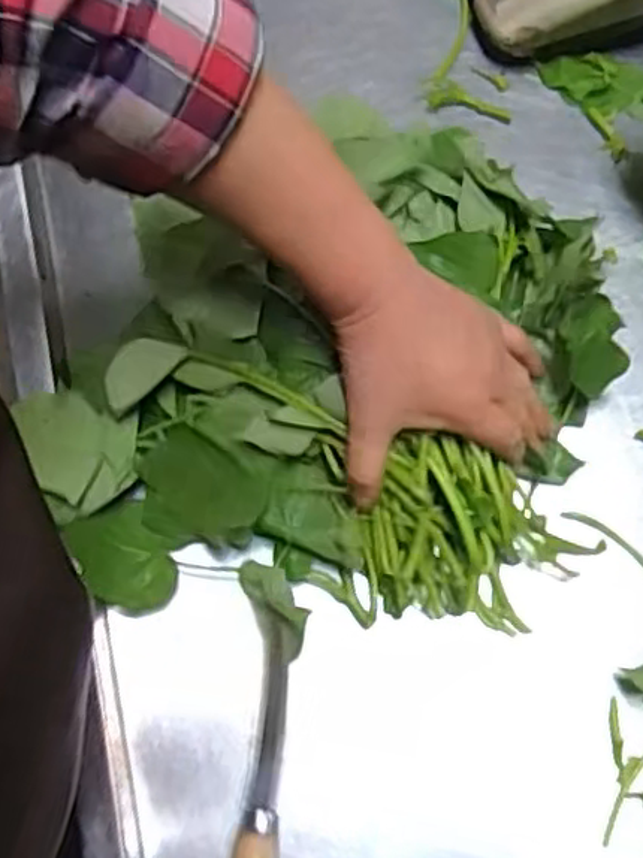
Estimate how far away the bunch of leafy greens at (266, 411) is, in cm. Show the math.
Opposite edges: (12, 404), (593, 400)
Actual size ≈ 32.1 cm
Apparent size = √((593 - 12)² + (404 - 400)²) = 581 px
Focal length ≈ 920 px
Depth = focal length × actual size / apparent size = 920 × 32.1 / 581 = 50.8 cm
